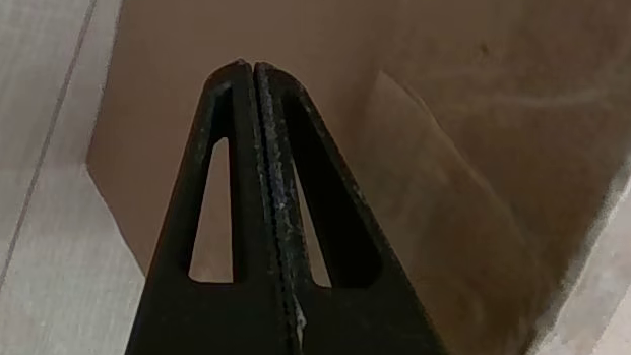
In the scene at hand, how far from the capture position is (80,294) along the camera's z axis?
0.294 m

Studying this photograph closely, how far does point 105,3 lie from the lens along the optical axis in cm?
22.4

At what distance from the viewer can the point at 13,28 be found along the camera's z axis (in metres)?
0.207

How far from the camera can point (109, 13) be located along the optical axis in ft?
0.748

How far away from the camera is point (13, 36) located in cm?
20.9

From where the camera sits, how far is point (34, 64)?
22.0 centimetres

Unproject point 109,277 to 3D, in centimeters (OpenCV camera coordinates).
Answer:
(-9.6, 4.6, 29.9)

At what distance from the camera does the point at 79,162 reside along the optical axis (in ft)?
0.839

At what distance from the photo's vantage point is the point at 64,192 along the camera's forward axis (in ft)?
0.849

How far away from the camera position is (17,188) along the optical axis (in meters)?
0.244
